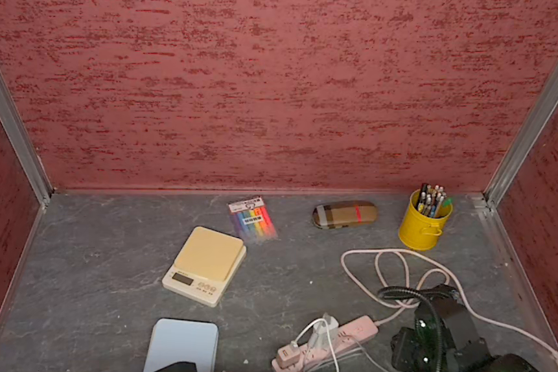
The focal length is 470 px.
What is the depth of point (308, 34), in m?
0.924
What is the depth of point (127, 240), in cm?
113.7
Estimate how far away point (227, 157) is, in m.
1.179
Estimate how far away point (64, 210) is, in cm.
119.8
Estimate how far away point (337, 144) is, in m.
1.140
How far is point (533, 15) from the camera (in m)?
0.906
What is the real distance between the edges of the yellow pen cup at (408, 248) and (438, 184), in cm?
19.1
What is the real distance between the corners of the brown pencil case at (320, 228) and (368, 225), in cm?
11.9
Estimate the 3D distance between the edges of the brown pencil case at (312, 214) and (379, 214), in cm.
16.9
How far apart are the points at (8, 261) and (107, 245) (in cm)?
23.2
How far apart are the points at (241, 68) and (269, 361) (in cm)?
60.5
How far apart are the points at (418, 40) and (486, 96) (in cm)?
23.3
